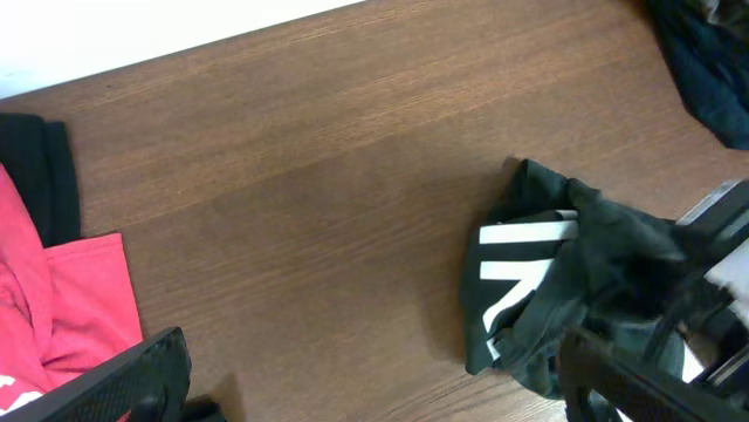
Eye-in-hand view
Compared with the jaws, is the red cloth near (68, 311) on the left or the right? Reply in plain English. The answer is left.
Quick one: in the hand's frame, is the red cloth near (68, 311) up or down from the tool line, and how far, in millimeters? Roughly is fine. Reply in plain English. You'd move 138 mm down.
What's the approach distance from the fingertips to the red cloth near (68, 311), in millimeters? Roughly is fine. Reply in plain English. 171 mm in the pointing direction.
